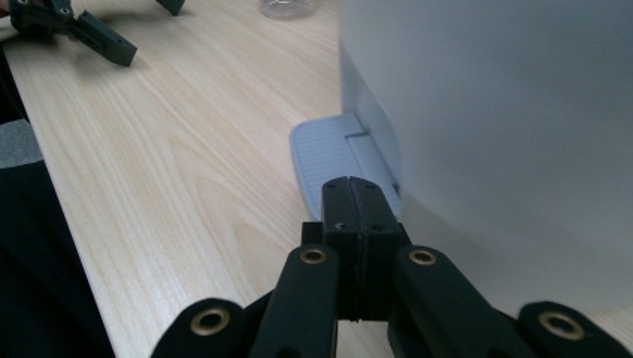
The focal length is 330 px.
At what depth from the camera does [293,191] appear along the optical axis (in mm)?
177

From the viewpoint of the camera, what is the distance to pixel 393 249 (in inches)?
2.81

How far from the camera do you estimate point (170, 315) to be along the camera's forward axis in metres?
0.138

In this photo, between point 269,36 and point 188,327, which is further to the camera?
point 269,36

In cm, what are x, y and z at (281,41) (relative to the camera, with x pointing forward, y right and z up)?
(28.5, -3.0, 12.1)

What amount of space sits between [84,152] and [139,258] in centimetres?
9.6

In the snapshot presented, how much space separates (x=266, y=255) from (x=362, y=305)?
3.40 inches

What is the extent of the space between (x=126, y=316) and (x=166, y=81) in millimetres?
181

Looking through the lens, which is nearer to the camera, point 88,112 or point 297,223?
point 297,223

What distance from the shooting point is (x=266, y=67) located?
257mm

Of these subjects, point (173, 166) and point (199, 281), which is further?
point (173, 166)

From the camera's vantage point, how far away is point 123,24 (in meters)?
0.322

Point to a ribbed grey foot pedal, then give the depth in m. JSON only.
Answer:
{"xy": [329, 155], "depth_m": 0.154}

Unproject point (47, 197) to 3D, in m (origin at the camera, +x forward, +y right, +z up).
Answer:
(0.259, -0.216, -0.015)

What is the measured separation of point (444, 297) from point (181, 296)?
12.4 centimetres

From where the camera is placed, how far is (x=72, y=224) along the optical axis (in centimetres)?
17.0

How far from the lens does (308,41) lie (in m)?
0.282

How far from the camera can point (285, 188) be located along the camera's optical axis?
17.9cm
